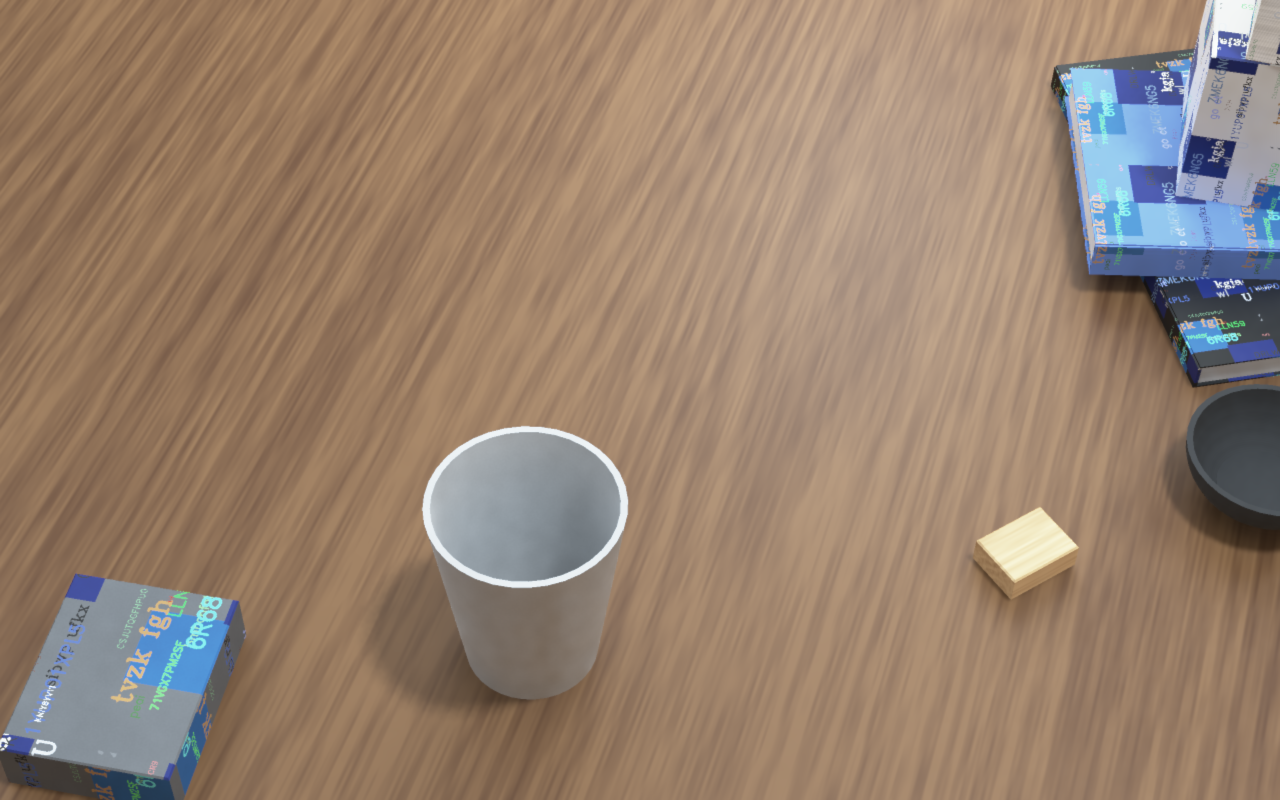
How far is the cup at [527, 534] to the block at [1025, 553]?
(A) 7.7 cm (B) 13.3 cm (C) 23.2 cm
C
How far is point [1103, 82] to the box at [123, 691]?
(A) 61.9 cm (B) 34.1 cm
A
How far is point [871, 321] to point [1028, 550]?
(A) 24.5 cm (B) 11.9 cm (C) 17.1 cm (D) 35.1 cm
C
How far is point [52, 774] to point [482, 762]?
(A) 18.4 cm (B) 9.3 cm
A
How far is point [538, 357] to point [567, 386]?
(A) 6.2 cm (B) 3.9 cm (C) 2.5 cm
C
